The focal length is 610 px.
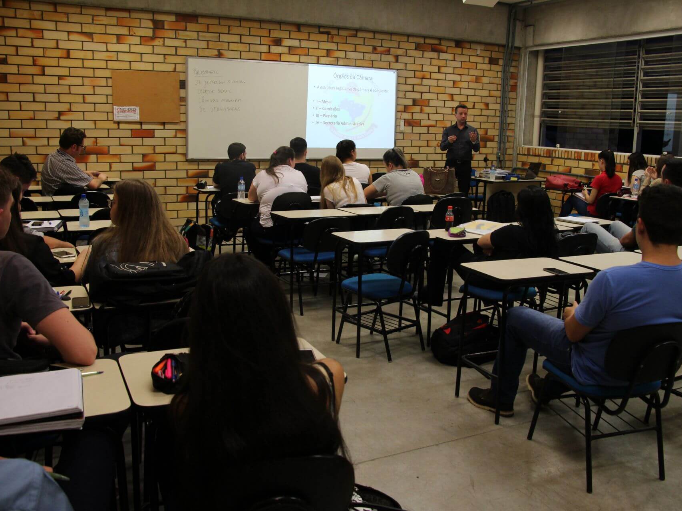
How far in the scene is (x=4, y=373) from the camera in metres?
1.64

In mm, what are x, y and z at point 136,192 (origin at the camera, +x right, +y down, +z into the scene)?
(-875, -271, 2625)

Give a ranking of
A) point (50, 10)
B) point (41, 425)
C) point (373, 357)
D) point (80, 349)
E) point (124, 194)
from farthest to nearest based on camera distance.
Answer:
point (50, 10)
point (373, 357)
point (124, 194)
point (80, 349)
point (41, 425)

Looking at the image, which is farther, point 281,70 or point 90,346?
point 281,70

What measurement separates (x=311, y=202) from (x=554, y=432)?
3.17 meters

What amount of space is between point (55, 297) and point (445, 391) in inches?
86.1

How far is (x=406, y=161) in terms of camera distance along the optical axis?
18.8ft

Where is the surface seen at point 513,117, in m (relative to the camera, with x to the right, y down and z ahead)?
(2.77, -2.21, 9.79)

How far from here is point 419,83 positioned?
8900 millimetres

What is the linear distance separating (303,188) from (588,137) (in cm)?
539

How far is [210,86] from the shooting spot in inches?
296

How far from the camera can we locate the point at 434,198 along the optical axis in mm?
6862

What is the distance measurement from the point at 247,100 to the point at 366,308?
4059 mm

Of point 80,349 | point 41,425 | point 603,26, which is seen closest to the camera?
point 41,425

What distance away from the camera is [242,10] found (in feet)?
24.7

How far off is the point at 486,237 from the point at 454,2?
6.44 m

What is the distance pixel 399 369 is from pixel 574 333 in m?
1.37

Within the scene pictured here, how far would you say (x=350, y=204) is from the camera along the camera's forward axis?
17.7ft

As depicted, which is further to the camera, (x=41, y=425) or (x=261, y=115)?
(x=261, y=115)

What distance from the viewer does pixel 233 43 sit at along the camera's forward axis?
298 inches

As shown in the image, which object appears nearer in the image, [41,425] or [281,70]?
[41,425]

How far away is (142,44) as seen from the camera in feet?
23.4

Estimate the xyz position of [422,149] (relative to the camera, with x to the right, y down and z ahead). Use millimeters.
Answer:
(1220, -1593, 9134)
